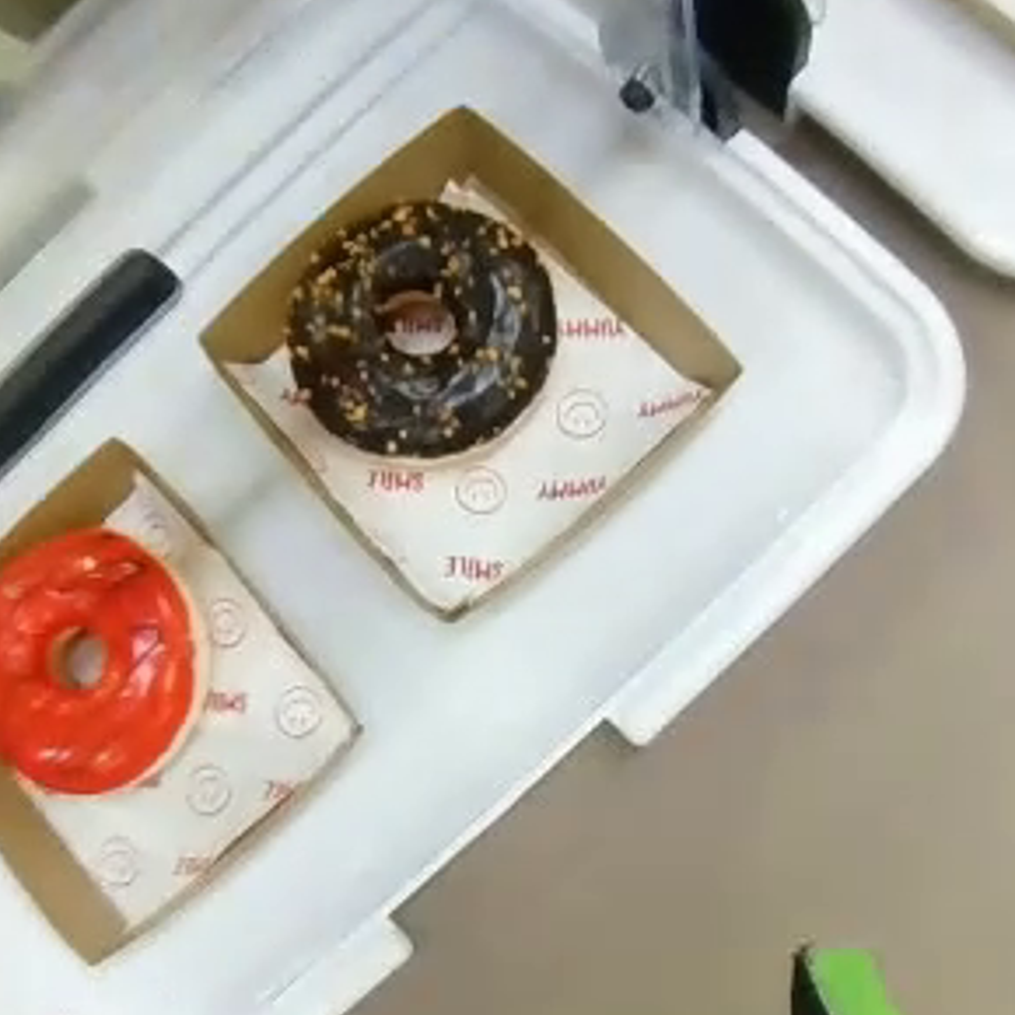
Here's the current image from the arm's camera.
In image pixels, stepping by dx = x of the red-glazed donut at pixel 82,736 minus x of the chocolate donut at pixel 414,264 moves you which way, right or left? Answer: left
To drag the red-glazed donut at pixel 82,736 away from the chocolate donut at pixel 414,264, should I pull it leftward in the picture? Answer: yes
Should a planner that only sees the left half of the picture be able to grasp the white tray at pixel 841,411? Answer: no
